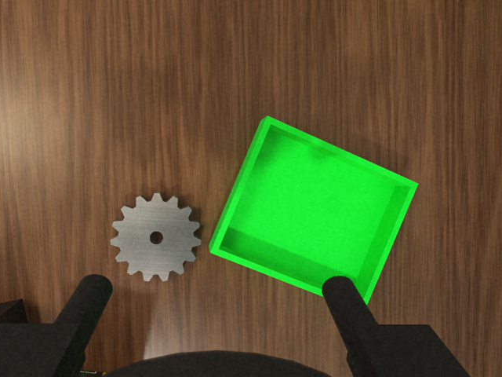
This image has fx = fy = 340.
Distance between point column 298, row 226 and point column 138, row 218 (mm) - 80 millimeters
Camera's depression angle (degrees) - 79 degrees
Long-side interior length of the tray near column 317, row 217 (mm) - 77 millimeters
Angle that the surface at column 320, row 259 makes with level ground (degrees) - 0 degrees
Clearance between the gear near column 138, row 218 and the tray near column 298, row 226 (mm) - 5 millimeters
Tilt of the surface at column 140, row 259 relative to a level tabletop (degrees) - 0 degrees
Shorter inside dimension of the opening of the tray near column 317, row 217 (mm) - 63 millimeters
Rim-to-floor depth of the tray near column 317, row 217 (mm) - 12 millimeters
